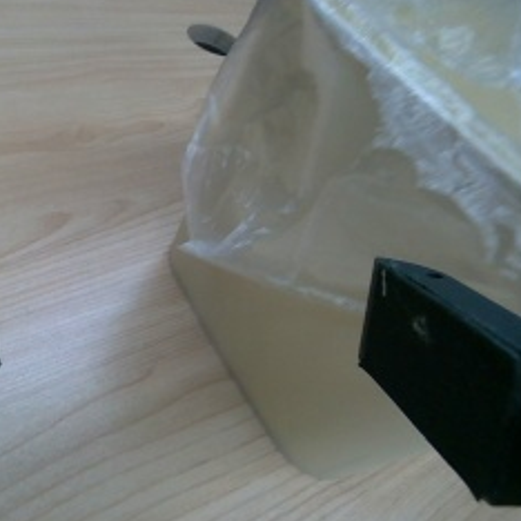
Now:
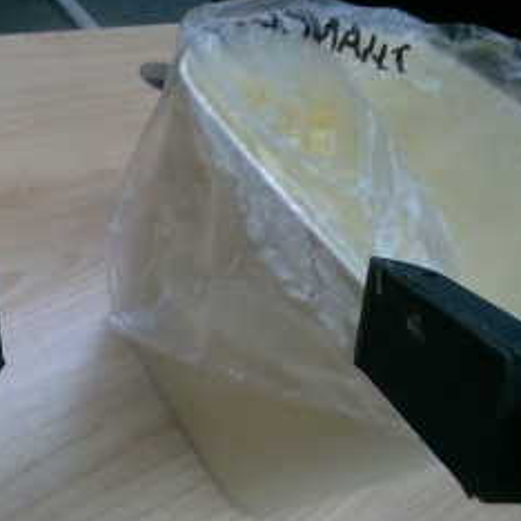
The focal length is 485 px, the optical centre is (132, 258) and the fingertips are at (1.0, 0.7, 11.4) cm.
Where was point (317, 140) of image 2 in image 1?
[446, 40]
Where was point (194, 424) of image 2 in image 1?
[250, 377]
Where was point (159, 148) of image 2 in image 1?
[250, 58]
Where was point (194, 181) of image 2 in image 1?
[294, 90]
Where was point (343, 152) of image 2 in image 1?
[482, 49]
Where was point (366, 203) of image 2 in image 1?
[520, 93]
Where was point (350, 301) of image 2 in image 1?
[502, 198]
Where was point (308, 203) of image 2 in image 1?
[446, 95]
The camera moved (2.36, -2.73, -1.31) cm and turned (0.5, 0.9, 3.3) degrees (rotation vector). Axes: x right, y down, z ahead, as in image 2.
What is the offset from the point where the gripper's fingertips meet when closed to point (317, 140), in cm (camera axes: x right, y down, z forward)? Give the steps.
Same point in image 1: (446, 40)
Lens distortion: small
Corrected for the turn = (446, 40) rotated by (-0.5, -0.9, -3.3) degrees = (421, 30)
Parallax in y = 30 - 140 = -110 px
Pixels from centre = 30 - 258 = -228 px
Depth = (focal length * move down - pixels from centre * move ahead) / parallax = (485 * (-2.73) - (-228) * (-1.31)) / (-110) = (-1324.05 - 298.68) / (-110) = -1622.73 / (-110) = 14.8 cm
Right of the camera = (x - centre x) * depth / focal length = (317 - 132) * 14.8 / 485 = 5.6 cm
Down from the camera = (y - centre y) * depth / focal length = (140 - 258) * 14.8 / 485 = -3.6 cm
From the fingertips = (right, down, depth) - fingertips = (5.6, -3.6, 14.8) - (1.0, 0.7, 11.4) = (4.6, -4.3, 3.4) cm
Would closing now pinch that exact spot? no
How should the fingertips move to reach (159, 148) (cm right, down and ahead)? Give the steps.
Same point in image 1: (250, 58)
Lens distortion: small
Corrected for the turn = (250, 58) rotated by (-0.5, -0.9, -3.3) degrees = (230, 57)
Parallax in y = 57 - 148 = -91 px
Pixels from centre = 57 - 258 = -201 px
Depth = (focal length * move down - pixels from centre * move ahead) / parallax = (485 * (-2.73) - (-201) * (-1.31)) / (-91) = (-1324.05 - 263.31) / (-91) = -1587.36 / (-91) = 17.4 cm
Right of the camera = (x - centre x) * depth / focal length = (159 - 132) * 17.4 / 485 = 1.0 cm
Down from the camera = (y - centre y) * depth / focal length = (148 - 258) * 17.4 / 485 = -3.9 cm
From the fingertips = (right, down, depth) - fingertips = (1.0, -3.9, 17.4) - (1.0, 0.7, 11.4) = (0.0, -4.6, 6.0) cm
Would closing now pinch that exact spot? no
